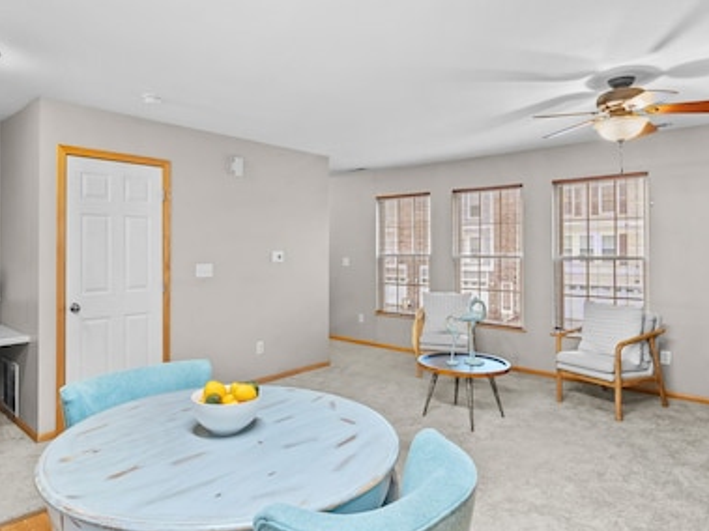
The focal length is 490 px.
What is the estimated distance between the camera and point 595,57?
2.84 m

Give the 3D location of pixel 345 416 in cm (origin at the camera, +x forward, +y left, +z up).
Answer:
(182, 4, -54)

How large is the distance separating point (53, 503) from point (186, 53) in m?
2.33

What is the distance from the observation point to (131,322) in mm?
3922

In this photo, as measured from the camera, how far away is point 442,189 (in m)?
6.34

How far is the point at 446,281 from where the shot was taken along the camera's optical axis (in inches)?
251

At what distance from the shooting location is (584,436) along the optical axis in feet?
12.5

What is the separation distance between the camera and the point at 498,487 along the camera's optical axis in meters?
2.99

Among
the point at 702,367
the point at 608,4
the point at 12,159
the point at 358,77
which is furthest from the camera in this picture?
the point at 702,367

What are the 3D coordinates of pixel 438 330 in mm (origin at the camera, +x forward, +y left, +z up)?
(5470, -897, -689)

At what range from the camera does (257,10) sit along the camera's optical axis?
7.29ft

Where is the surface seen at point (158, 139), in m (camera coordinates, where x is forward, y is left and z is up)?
(4.05, 1.68, 1.08)

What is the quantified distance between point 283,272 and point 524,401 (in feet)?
8.66

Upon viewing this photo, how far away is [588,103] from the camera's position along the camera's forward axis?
12.3 feet

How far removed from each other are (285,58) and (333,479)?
7.67ft

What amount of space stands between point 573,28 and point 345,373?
13.2 ft

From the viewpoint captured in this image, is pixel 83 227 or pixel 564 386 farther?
pixel 564 386

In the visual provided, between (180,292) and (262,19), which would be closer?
(262,19)

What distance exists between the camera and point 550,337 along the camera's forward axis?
5603 millimetres

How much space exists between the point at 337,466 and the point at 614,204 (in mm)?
4763

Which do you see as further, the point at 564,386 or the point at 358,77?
the point at 564,386

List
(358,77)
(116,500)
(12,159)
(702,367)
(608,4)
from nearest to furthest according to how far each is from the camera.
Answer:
(116,500)
(608,4)
(358,77)
(12,159)
(702,367)

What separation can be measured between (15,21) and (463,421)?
3899 mm
